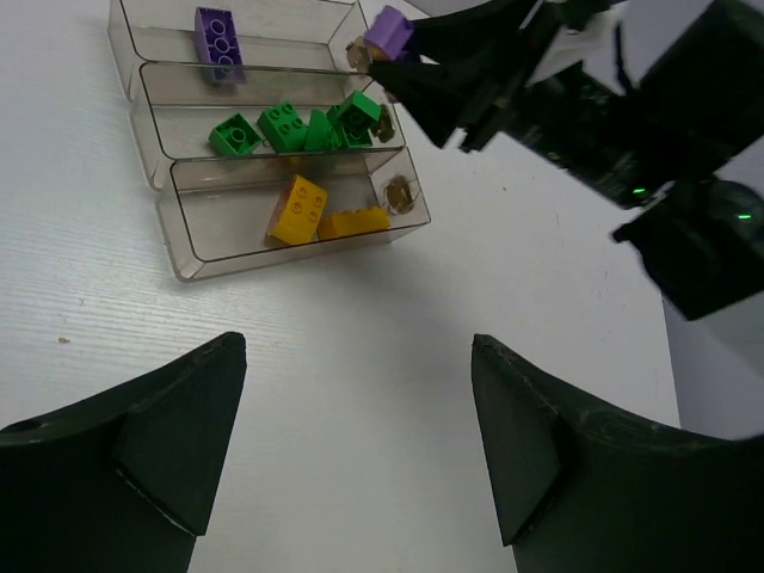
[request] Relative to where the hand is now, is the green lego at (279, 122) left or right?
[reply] left
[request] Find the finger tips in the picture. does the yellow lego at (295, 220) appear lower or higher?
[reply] higher
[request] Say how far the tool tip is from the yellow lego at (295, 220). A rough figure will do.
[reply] 27 cm
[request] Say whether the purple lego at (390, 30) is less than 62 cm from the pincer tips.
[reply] yes
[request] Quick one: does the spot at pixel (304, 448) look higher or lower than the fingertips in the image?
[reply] lower
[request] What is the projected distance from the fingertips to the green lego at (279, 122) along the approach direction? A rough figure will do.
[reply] 32 cm
